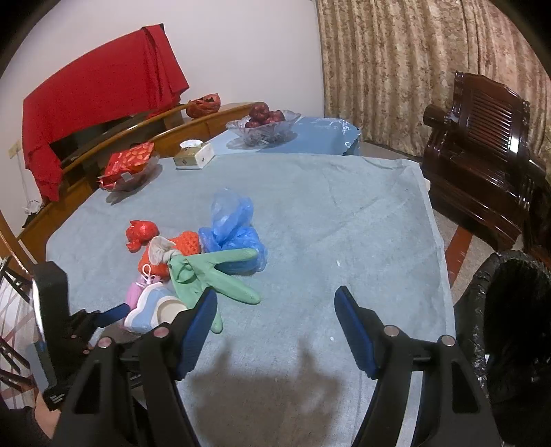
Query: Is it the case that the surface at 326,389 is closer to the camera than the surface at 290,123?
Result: Yes.
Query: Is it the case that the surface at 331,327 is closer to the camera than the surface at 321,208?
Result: Yes.
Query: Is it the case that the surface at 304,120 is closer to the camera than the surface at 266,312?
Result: No.
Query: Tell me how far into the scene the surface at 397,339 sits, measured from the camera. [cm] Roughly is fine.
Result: 6
